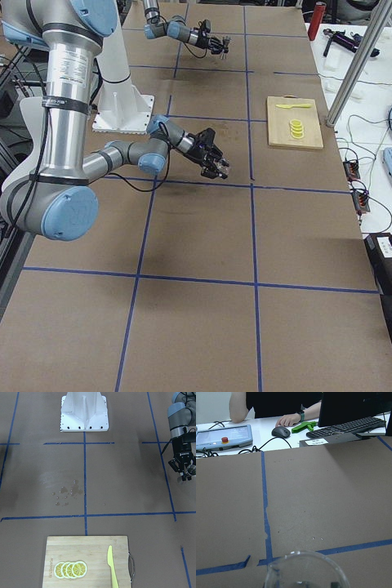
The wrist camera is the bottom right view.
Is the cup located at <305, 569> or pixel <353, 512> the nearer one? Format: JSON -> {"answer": "cup located at <305, 569>"}
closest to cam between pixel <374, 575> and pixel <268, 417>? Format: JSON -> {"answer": "pixel <374, 575>"}
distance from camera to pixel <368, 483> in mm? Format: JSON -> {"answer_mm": 465}
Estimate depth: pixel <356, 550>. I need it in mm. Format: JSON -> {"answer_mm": 323}
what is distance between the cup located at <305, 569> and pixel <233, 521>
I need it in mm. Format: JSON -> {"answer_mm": 181}
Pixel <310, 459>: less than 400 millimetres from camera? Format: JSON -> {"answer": false}
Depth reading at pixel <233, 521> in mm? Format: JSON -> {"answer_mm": 381}
